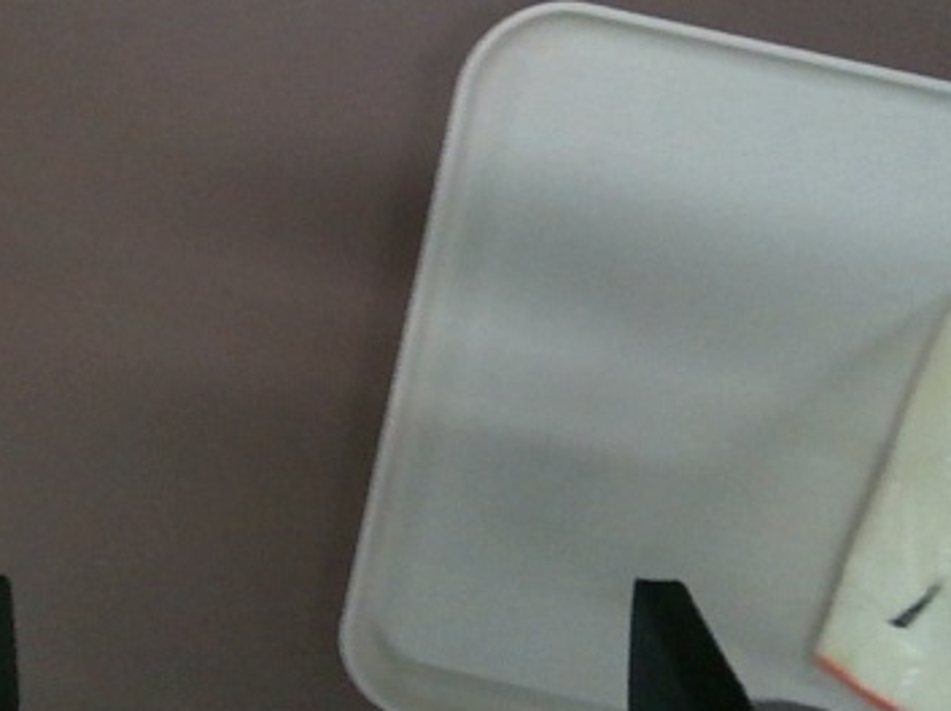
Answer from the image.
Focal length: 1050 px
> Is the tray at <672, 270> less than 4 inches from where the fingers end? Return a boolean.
False
